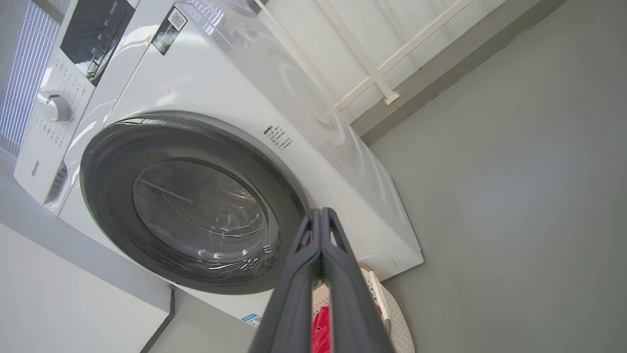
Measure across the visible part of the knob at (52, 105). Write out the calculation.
Real size ≈ 5.6 cm
Edge pixels: (52, 90), (52, 122)
Apparent size = 122 - 90 = 32 px
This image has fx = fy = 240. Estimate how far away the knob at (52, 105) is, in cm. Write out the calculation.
Depth = focal length · real size / apparent size = 240 · 5.6 / 32 = 42.0 cm
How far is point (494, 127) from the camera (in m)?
0.691
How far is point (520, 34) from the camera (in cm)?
87.6
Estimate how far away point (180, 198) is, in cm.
54.7
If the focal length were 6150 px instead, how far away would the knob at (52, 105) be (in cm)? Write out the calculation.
Depth = focal length · real size / apparent size = 6150 · 5.6 / 32 = 1076.2 cm
